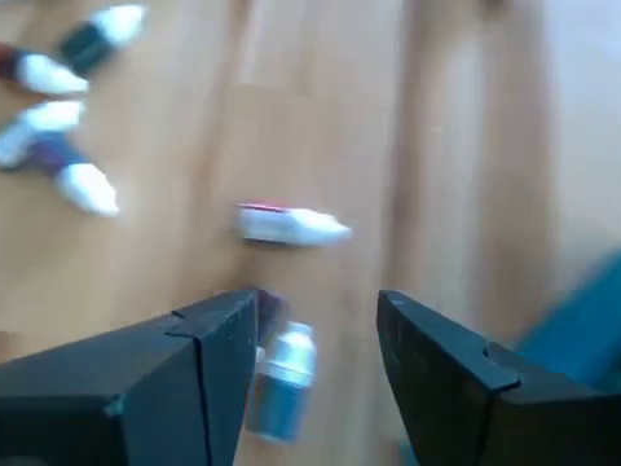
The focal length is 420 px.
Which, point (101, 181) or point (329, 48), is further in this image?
point (329, 48)

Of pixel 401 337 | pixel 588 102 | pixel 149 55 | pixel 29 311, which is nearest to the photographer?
pixel 401 337

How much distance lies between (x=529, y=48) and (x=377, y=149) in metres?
0.115

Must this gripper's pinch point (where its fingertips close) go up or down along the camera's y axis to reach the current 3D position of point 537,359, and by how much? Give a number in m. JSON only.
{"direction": "down", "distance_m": 0.035}

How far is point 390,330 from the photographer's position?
97 millimetres

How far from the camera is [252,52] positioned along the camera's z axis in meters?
0.232

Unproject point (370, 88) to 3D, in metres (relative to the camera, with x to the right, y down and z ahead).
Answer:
(0.033, -0.079, 0.234)

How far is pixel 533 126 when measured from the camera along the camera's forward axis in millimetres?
238

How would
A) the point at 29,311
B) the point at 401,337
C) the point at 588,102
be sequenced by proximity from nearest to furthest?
the point at 401,337, the point at 29,311, the point at 588,102

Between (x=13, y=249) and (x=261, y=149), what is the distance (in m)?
0.130

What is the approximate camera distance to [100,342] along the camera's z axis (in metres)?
0.060

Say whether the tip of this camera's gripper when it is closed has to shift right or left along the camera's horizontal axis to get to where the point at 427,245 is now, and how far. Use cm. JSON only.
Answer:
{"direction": "right", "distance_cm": 5.5}

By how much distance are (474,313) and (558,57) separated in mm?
161

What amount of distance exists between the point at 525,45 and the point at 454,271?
14.4 centimetres

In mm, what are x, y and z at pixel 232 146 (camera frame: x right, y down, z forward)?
(-41, -45, 216)

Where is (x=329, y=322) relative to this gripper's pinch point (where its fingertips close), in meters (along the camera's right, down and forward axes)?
(0.005, 0.024, 0.090)

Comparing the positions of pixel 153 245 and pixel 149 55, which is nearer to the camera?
pixel 153 245

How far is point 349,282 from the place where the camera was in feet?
0.673

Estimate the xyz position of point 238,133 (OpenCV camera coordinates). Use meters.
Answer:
(-0.038, -0.052, 0.218)

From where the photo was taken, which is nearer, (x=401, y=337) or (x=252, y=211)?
(x=401, y=337)

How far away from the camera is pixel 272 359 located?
17.8 centimetres

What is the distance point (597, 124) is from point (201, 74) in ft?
0.726

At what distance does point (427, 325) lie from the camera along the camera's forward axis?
0.084 meters

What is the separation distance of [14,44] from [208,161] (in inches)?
5.03

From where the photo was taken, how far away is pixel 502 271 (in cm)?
21.5

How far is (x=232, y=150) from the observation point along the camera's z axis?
216 millimetres

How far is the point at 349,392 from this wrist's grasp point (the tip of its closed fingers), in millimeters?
100
